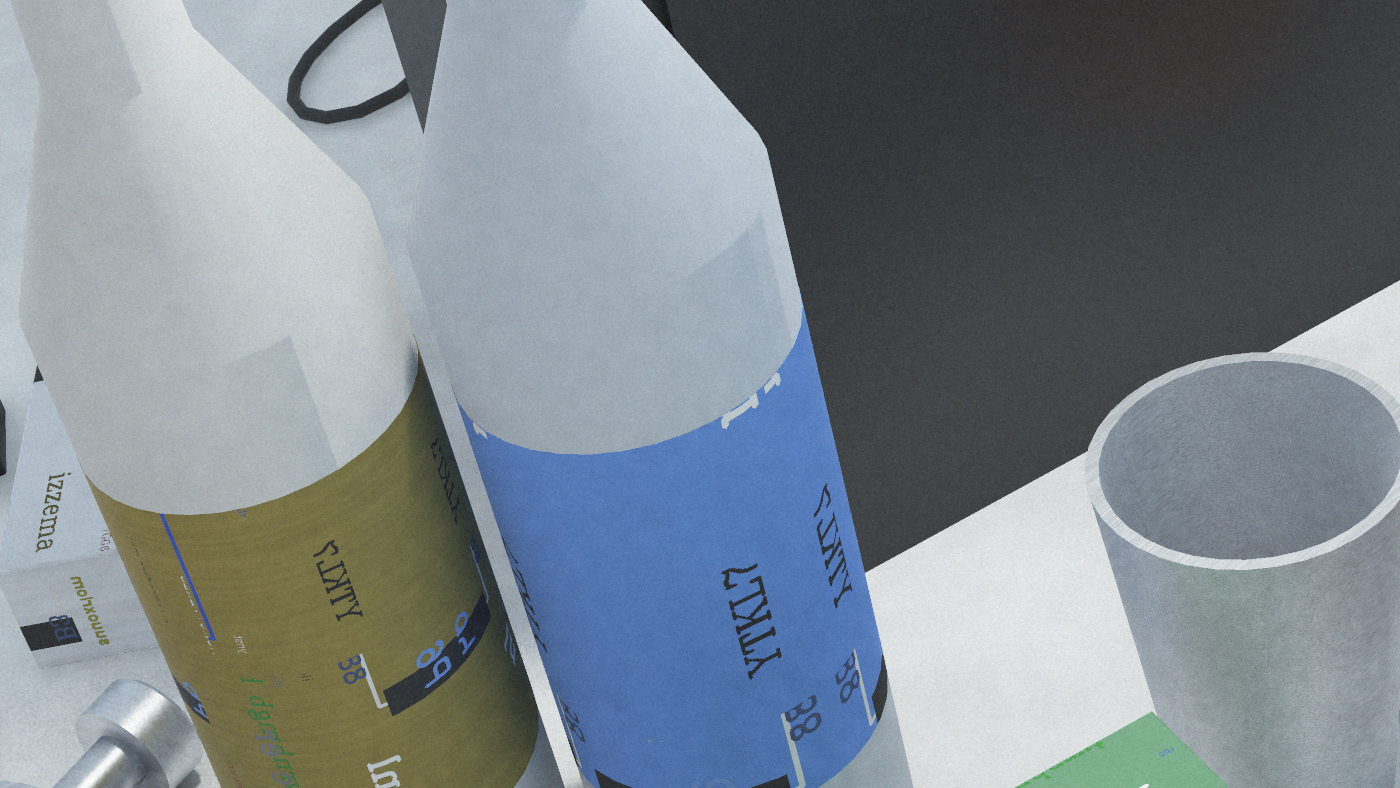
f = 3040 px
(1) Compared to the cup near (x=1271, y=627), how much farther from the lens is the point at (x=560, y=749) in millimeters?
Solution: About 134 mm
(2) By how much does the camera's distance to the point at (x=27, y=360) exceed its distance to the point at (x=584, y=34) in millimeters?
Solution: About 367 mm
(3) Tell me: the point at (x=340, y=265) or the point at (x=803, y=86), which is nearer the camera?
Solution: The point at (x=340, y=265)
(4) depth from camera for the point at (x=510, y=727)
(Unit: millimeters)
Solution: About 695 mm
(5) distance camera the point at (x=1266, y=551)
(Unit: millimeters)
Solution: About 696 mm
